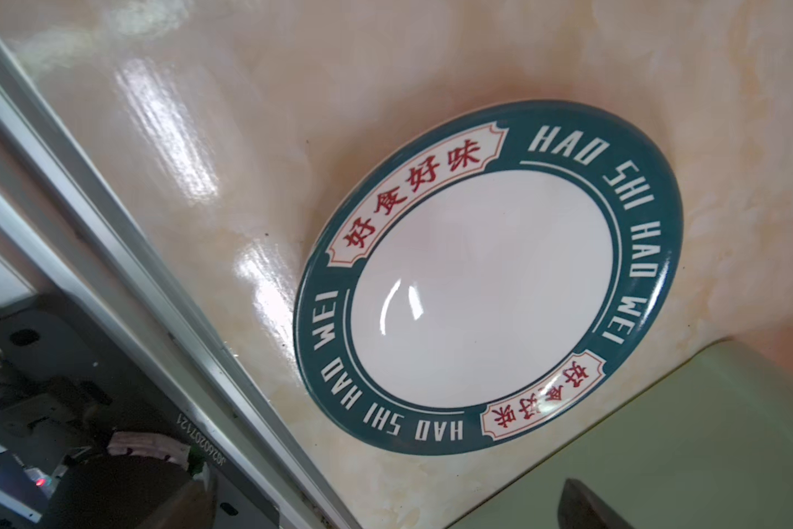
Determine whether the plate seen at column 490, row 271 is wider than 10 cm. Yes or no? Yes
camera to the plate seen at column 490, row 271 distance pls 17.1 cm
